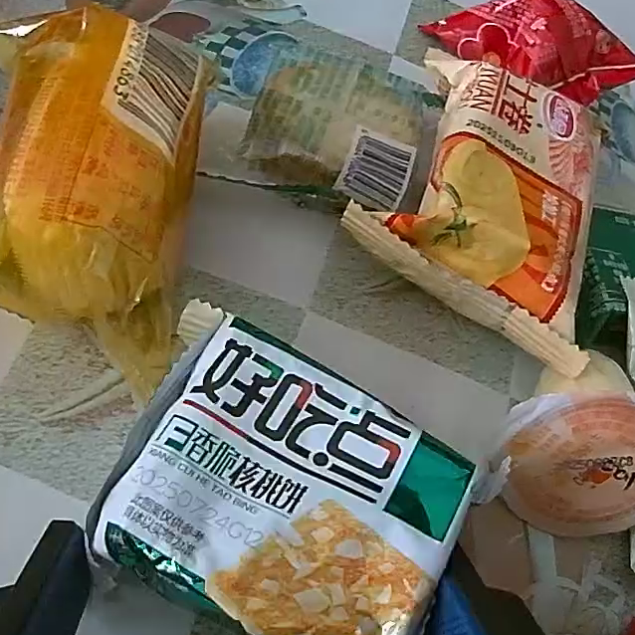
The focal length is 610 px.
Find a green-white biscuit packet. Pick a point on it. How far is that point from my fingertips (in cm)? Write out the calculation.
Where the fingertips would meet: pixel (243, 537), depth ≈ 13.1 cm
Green-white biscuit packet: pixel (283, 490), depth ≈ 10.6 cm
Ahead = object depth - fingertip depth = 10.6 - 13.1 = -2.5 cm
Right of the fingertips ≈ 0.7 cm
Down from the fingertips ≈ -1.5 cm
Straight-line distance = √(ahead² + right² + down²) = √((-2.5)² + 0.7² + (-1.5)²) = 3.0 cm
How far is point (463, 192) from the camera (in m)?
0.134
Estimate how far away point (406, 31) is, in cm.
22.7
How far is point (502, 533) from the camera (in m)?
0.142
